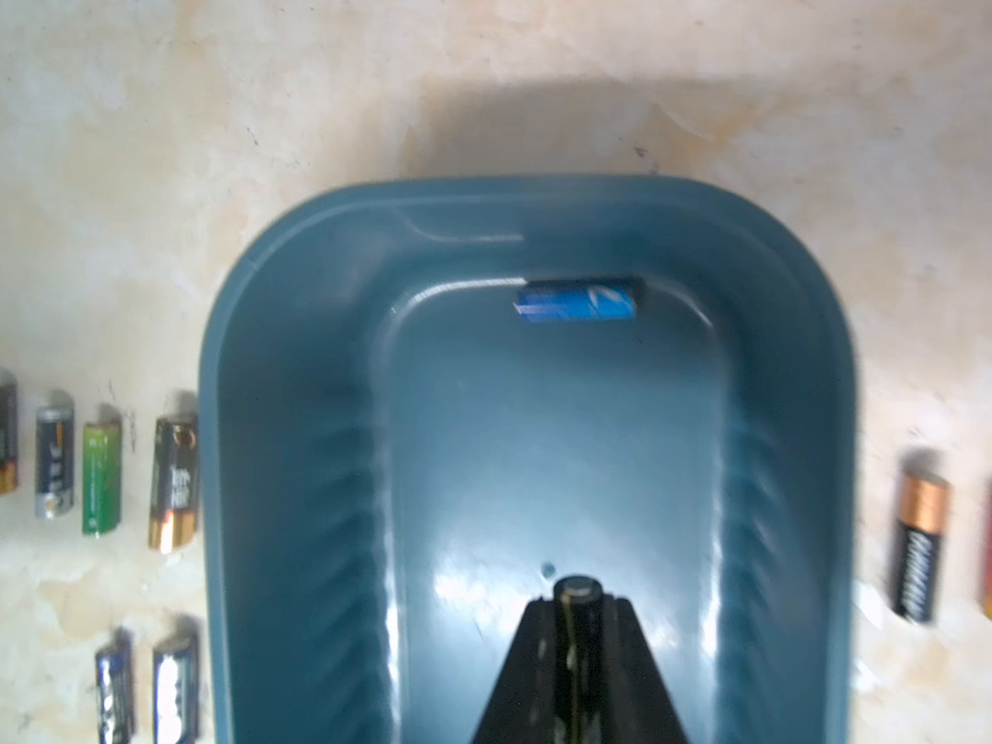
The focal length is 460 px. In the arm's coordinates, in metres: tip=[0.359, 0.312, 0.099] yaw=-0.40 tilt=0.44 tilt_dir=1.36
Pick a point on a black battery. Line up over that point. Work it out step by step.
Black battery: pixel (574, 649)
Spot straight below the gripper: (581, 632)
Error right in the image ≈ -0.001 m
Error up in the image ≈ 0.004 m
Image right, in the arm's axes = (cos(yaw), sin(yaw)) = (cos(-0.40), sin(-0.40)) = (0.921, -0.389)
Image up, in the arm's axes = (-sin(yaw), cos(yaw)) = (0.389, 0.921)
Move = error right · image right + error up · image up = -0.001 · (0.921, -0.389) + 0.004 · (0.389, 0.921) = (0.001, 0.004) m
New position = tip + move = (0.359, 0.312) + (0.001, 0.004) = (0.360, 0.316) m
Length of the move = √(0.001² + 0.004²) = 0.004 m
Lined up already (within 0.02 m)? 0.004 < 0.02, so yes
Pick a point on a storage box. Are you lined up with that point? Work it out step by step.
Storage box: pixel (287, 459)
Spot straight below the gripper: (581, 632)
Error right in the image ≈ -0.093 m
Error up in the image ≈ 0.022 m
Image right, in the arm's axes = (cos(yaw), sin(yaw)) = (cos(-0.40), sin(-0.40)) = (0.921, -0.389)
Image up, in the arm's axes = (-sin(yaw), cos(yaw)) = (0.389, 0.921)
Move = error right · image right + error up · image up = -0.093 · (0.921, -0.389) + 0.022 · (0.389, 0.921) = (-0.077, 0.056) m
New position = tip + move = (0.359, 0.312) + (-0.077, 0.056) = (0.282, 0.368) m
Length of the move = √((-0.077)² + 0.056²) = 0.095 m
Lined up (within 0.02 m)? 0.095 ≥ 0.02, so no
